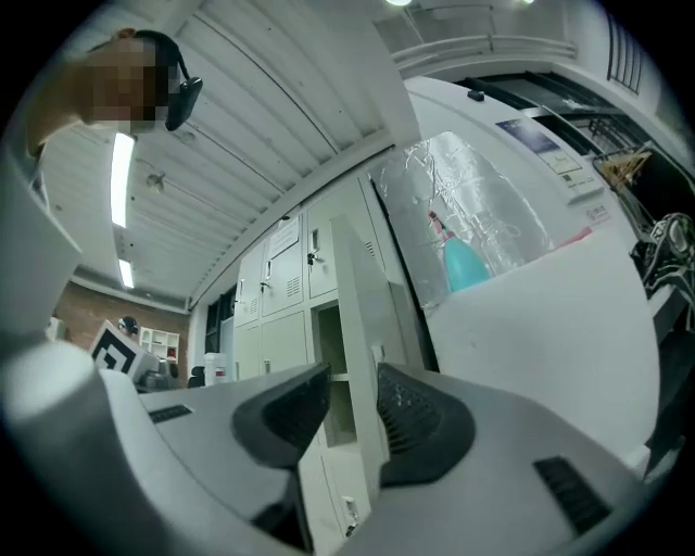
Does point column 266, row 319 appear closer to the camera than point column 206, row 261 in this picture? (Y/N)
Y.
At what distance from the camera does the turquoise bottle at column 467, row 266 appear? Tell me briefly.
Roughly 0.305 metres from the viewpoint.
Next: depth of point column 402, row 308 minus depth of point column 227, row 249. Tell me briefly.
Approximately -1.800 metres.
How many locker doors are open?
One
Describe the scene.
A gripper with two black jaws is in front of a bank of pale metal lockers, one of which stands open. To the right is a white surface with a shiny silver sheet and a turquoise bottle with a red top. A person wearing a dark cap, with their face blurred out, is at the upper left under a white ceiling with long lights.
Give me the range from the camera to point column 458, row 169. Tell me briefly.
The depth is 0.458 metres.
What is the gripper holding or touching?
It seems to be gripping the edge of a locker door.
